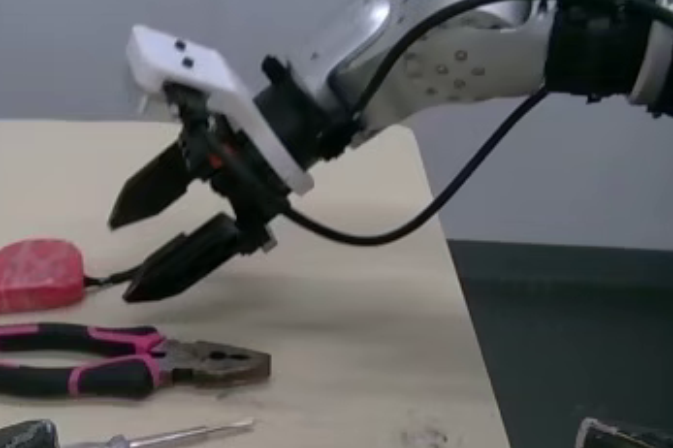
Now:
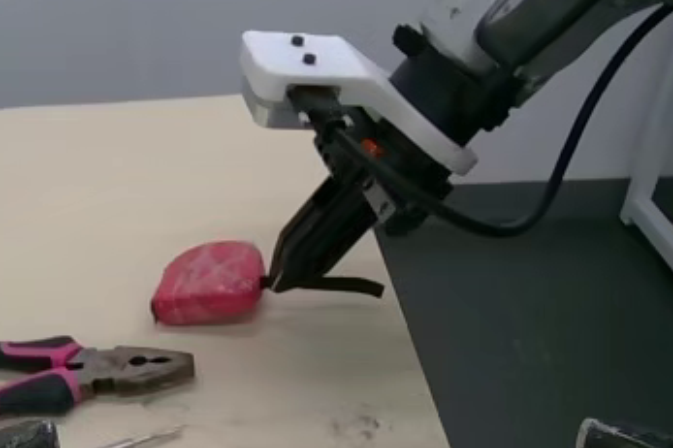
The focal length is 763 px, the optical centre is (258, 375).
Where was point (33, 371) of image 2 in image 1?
[118, 355]
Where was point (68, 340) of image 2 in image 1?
[152, 330]
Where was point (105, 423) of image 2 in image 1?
[181, 410]
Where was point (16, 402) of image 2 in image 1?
[99, 382]
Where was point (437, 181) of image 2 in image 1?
moved
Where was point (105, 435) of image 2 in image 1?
[180, 421]
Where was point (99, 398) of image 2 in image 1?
[177, 387]
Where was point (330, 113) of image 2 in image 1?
moved
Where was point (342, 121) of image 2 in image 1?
moved
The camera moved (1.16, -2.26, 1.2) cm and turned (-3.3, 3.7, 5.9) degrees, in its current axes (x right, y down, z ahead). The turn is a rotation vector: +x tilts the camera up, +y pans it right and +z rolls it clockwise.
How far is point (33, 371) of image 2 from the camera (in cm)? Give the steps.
Match in image 1: (118, 355)
Lens distortion: small
With the camera's turn undone = (118, 355) rotated by (3.3, -3.7, -5.9) degrees = (62, 328)
Parallax in y = 328 - 371 = -43 px
Pixels from centre = 328 - 375 = -47 px
Depth = (focal length * move down - pixels from centre * move ahead) / parallax = (763 * (-2.26) - (-47) * 1.2) / (-43) = (-1724.38 - (-56.4)) / (-43) = -1667.98 / (-43) = 38.8 cm
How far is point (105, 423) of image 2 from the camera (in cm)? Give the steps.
Match in image 1: (181, 410)
Lens distortion: small
With the camera's turn undone = (181, 410) rotated by (3.3, -3.7, -5.9) degrees = (133, 377)
Parallax in y = 377 - 423 = -46 px
Pixels from centre = 377 - 375 = 2 px
Depth = (focal length * move down - pixels from centre * move ahead) / parallax = (763 * (-2.26) - 2 * 1.2) / (-46) = (-1724.38 - 2.4) / (-46) = -1726.78 / (-46) = 37.5 cm
